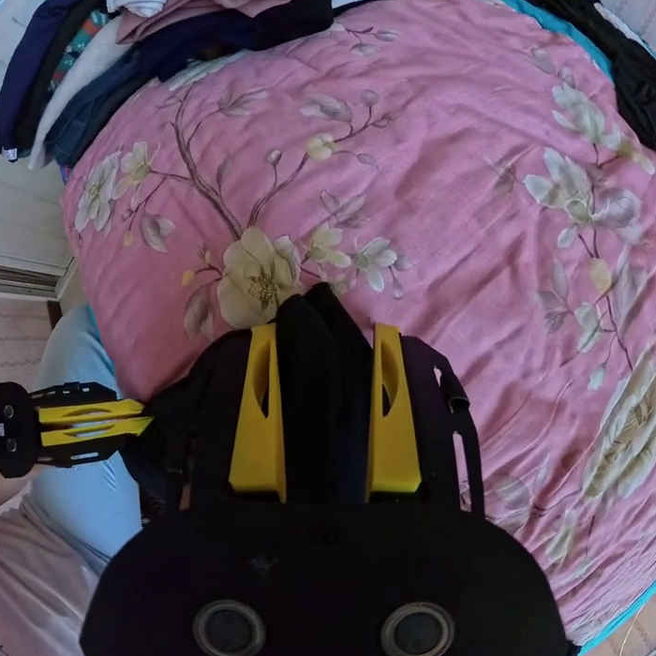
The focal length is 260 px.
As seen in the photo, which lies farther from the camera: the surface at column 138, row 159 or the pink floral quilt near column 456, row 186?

surface at column 138, row 159

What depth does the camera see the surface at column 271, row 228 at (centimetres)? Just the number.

22.1

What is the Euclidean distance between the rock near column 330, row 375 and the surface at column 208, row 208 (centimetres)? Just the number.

no rock visible

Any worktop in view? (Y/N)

N

